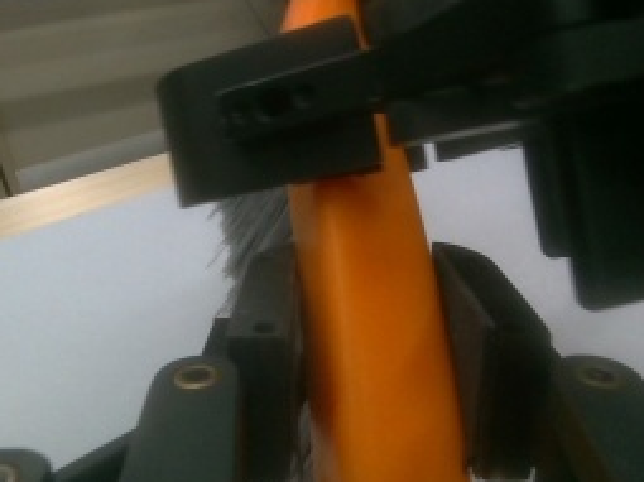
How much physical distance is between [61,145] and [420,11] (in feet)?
4.973

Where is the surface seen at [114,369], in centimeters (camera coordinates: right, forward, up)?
(-10.0, 26.0, -6.2)

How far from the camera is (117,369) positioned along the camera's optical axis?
260mm

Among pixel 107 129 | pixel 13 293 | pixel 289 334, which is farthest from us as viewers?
pixel 107 129

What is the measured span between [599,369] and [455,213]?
31.9cm

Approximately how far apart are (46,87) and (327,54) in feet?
4.751

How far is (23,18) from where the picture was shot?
4.076 ft

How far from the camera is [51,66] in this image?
1320 millimetres

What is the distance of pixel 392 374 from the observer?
0.276 ft

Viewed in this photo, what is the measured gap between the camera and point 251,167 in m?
0.106

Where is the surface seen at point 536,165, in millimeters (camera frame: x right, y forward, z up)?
(36, 92, 13)

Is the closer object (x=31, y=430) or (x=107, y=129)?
(x=31, y=430)

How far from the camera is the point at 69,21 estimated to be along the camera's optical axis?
4.270 feet

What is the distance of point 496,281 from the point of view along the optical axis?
8.9cm

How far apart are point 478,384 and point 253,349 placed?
33mm

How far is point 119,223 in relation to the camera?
0.370m

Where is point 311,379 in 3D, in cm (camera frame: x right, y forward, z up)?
(-0.2, 9.1, -2.3)

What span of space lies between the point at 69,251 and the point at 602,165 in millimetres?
329

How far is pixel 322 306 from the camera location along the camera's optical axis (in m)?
0.090

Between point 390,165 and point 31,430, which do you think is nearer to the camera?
point 390,165

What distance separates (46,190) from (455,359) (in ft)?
1.456

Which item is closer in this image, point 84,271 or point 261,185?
point 261,185

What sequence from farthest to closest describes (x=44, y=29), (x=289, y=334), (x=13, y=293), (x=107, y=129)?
(x=107, y=129)
(x=44, y=29)
(x=13, y=293)
(x=289, y=334)
